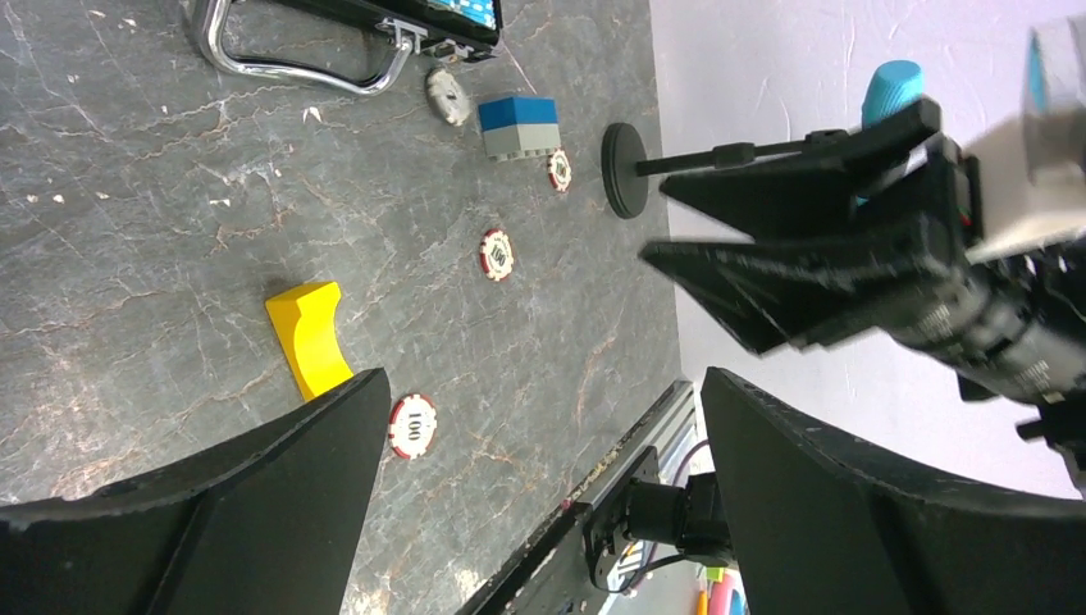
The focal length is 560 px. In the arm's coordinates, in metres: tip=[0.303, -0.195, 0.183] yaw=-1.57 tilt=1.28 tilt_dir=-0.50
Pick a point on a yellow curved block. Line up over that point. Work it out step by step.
Yellow curved block: at (300, 308)
Spot straight below the gripper: (202, 377)
Error right in the image ≈ 0.029 m
Error up in the image ≈ 0.032 m
Image right, in the arm's axes = (cos(yaw), sin(yaw)) = (cos(-1.57), sin(-1.57)) = (0.001, -1.000)
Image up, in the arm's axes = (-sin(yaw), cos(yaw)) = (1.000, 0.001)
Move = error right * image right + error up * image up = 0.029 * (0.001, -1.000) + 0.032 * (1.000, 0.001) = (0.032, -0.029) m
Goal = tip + move = (0.303, -0.195) + (0.032, -0.029) = (0.335, -0.224) m
Distance to move = sqrt(0.032^2 + (-0.029)^2) = 0.043 m
Lined up before moving (within 0.02 m)? 0.043 >= 0.02, so no
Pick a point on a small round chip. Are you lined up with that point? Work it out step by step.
Small round chip: at (413, 423)
Spot straight below the gripper: (202, 377)
Error right in the image ≈ 0.128 m
Error up in the image ≈ -0.028 m
Image right, in the arm's axes = (cos(yaw), sin(yaw)) = (cos(-1.57), sin(-1.57)) = (0.001, -1.000)
Image up, in the arm's axes = (-sin(yaw), cos(yaw)) = (1.000, 0.001)
Move = error right * image right + error up * image up = 0.128 * (0.001, -1.000) + (-0.028) * (1.000, 0.001) = (-0.028, -0.128) m
Goal = tip + move = (0.303, -0.195) + (-0.028, -0.128) = (0.275, -0.323) m
Distance to move = sqrt((-0.028)^2 + (-0.128)^2) = 0.131 m
Lined up (within 0.02 m)? 0.131 >= 0.02, so no
